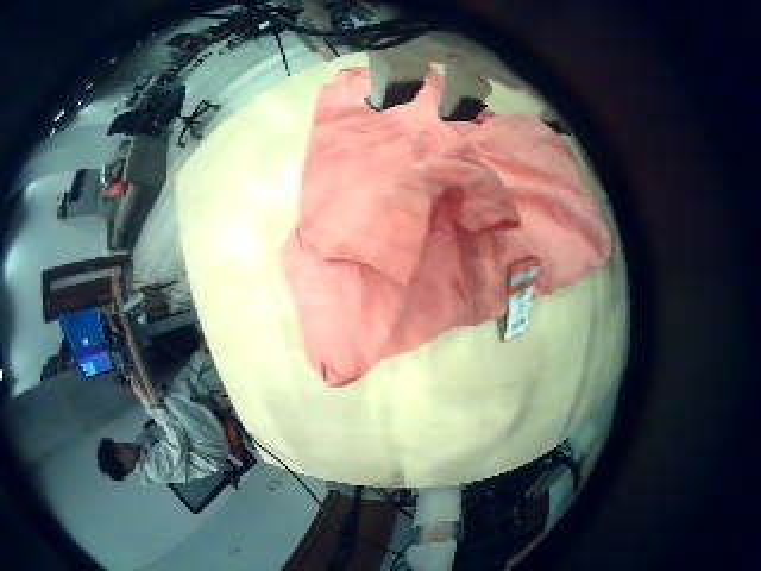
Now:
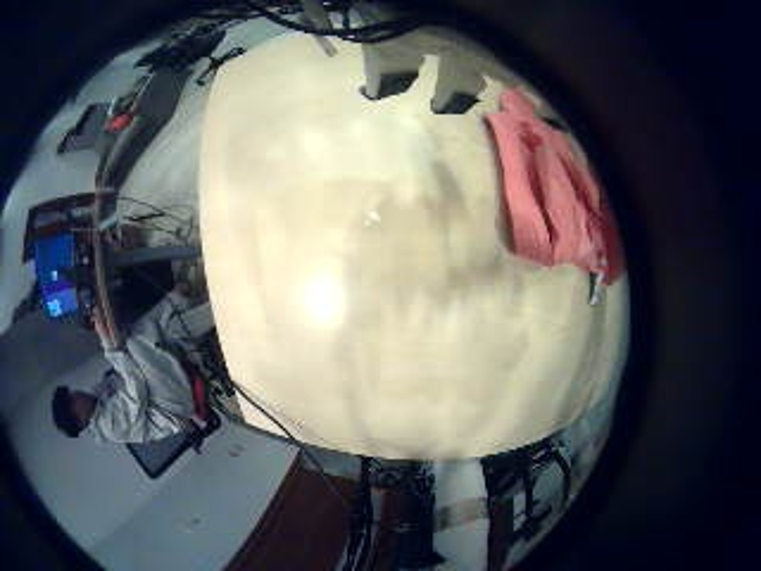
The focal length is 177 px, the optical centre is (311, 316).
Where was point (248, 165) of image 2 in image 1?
[219, 299]
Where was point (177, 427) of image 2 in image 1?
[215, 467]
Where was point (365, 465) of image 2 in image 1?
[358, 493]
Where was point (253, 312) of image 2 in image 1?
[248, 393]
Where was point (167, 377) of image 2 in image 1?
[203, 425]
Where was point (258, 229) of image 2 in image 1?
[237, 345]
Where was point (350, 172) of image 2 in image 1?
[277, 310]
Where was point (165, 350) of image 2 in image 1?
[199, 404]
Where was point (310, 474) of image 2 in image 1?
[346, 500]
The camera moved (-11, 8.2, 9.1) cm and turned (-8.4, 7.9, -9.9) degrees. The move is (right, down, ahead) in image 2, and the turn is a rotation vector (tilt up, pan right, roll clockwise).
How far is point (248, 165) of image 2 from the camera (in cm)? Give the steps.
Same point in image 1: (219, 299)
Lens distortion: too large to triangulate
Depth ≈ 16.4 cm
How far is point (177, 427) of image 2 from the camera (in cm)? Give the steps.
Same point in image 1: (215, 467)
Lens distortion: too large to triangulate
Depth ≈ 69.9 cm
